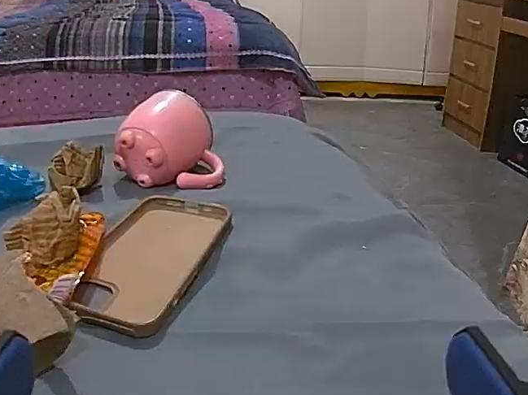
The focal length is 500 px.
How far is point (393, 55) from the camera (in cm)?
279.1
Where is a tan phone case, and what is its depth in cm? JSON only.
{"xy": [152, 254], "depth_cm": 34.1}
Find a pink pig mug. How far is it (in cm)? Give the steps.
Location: (165, 137)
Opposite edges: (115, 139), (212, 139)
Size in pixels = 212 − 115 = 97 px
Real size ≈ 9.1 cm
Depth = focal length × real size / size in pixels = 500 × 9.1 / 97 = 46.9 cm
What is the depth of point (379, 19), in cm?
269.6
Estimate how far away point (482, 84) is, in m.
2.053
